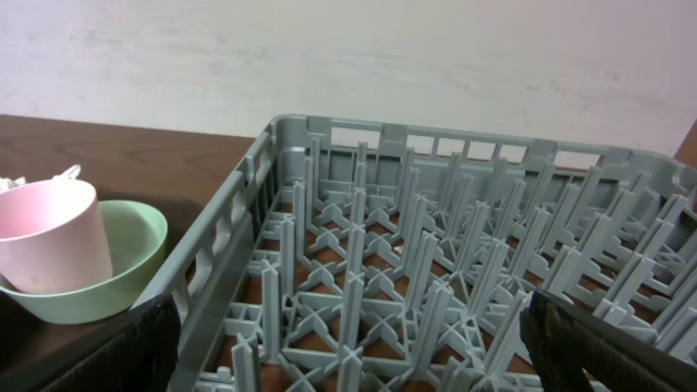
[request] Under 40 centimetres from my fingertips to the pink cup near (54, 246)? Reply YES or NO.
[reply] YES
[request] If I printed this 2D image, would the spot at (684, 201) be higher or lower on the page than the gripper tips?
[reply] higher
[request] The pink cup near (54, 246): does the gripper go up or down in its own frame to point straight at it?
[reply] down
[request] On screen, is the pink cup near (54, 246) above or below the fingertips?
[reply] above
